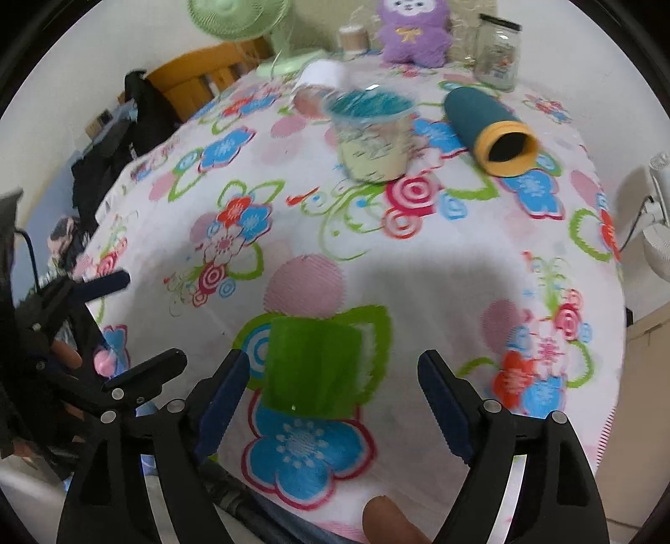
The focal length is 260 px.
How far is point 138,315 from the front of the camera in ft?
0.68

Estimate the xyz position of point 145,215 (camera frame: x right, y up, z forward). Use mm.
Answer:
(-257, 96, 276)

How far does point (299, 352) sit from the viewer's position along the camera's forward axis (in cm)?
12.1

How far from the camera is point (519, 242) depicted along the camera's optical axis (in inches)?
6.50

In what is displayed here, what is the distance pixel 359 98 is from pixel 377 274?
0.16m

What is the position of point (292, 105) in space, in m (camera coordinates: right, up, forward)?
(-0.049, 0.216, 0.251)

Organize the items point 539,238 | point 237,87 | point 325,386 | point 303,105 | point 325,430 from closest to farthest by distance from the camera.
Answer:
point 325,386 → point 325,430 → point 539,238 → point 303,105 → point 237,87

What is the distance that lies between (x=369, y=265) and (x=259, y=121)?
0.29 meters

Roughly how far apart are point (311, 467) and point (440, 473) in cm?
8.0

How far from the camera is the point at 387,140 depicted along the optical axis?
16.5 cm

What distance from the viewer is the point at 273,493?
12.7 centimetres

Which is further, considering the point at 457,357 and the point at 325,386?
the point at 457,357

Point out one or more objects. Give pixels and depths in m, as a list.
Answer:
- green cup (312, 368): 0.119 m
- flowered tablecloth (419, 293): 0.166 m

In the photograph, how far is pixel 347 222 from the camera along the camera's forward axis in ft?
0.66

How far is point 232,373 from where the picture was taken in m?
0.09

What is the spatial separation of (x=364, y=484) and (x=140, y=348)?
0.22 metres

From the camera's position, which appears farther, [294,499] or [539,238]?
[539,238]

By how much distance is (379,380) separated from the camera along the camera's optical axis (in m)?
0.15
